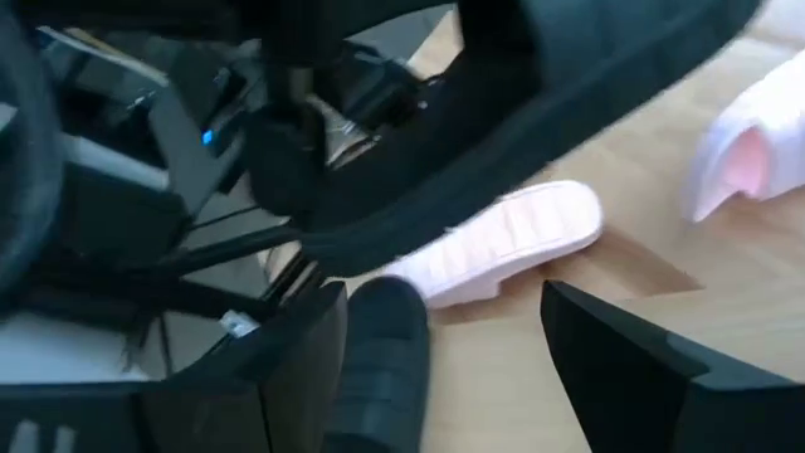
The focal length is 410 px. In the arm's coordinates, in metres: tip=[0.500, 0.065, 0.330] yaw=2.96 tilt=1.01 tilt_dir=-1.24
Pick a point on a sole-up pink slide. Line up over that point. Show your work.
Sole-up pink slide: at (544, 222)
Going straight down, the gripper lands at: (659, 390)
Offset right in the picture ≈ -0.059 m
Offset up in the picture ≈ 0.160 m
Picture right, in the arm's axes = (cos(yaw), sin(yaw)) = (cos(2.96), sin(2.96)) = (-0.984, 0.181)
Picture up, in the arm's axes = (-sin(yaw), cos(yaw)) = (-0.181, -0.984)
Move = offset right × picture right + offset up × picture up = -0.059 × (-0.984, 0.181) + 0.160 × (-0.181, -0.984) = (0.029, -0.168) m
New position = tip + move = (0.500, 0.065) + (0.029, -0.168) = (0.529, -0.103) m
Distance to move = √(0.029² + (-0.168)²) = 0.170 m
Lined up before moving (within 0.02 m)? 0.170 ≥ 0.02, so no
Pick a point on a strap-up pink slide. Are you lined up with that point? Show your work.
Strap-up pink slide: at (750, 157)
Going straight down, the gripper lands at: (659, 390)
Offset right in the picture ≈ 0.111 m
Offset up in the picture ≈ 0.156 m
Picture right, in the arm's axes = (cos(yaw), sin(yaw)) = (cos(2.96), sin(2.96)) = (-0.984, 0.181)
Picture up, in the arm's axes = (-sin(yaw), cos(yaw)) = (-0.181, -0.984)
Move = offset right × picture right + offset up × picture up = 0.111 × (-0.984, 0.181) + 0.156 × (-0.181, -0.984) = (-0.137, -0.133) m
New position = tip + move = (0.500, 0.065) + (-0.137, -0.133) = (0.363, -0.068) m
Distance to move = √((-0.137)² + (-0.133)²) = 0.191 m
Lined up (within 0.02 m)? 0.191 ≥ 0.02, so no
